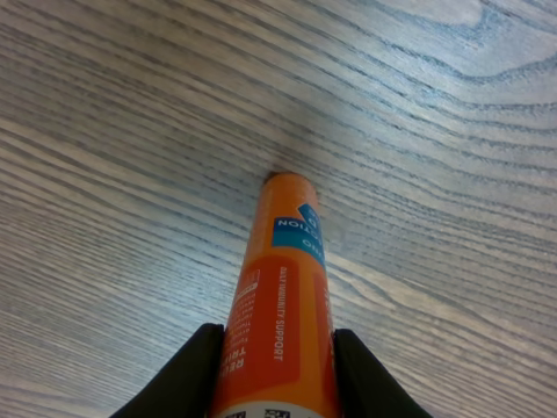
From where the picture was taken, the orange tube seen at (280,303) is about 9cm away.
Given the point at (159,158) and the point at (441,315), the farther one from the lens is the point at (441,315).
From the orange tube seen at (280,303) to the point at (441,315) it is 15cm.
The distance between the camera and the point at (207,235) comes out to 19cm.
From the lens, the point at (381,311) is about 20cm away.
The z-distance from the camera to the point at (516,357) is 21cm.
The distance between the lens and the point at (453,240) is 18cm.
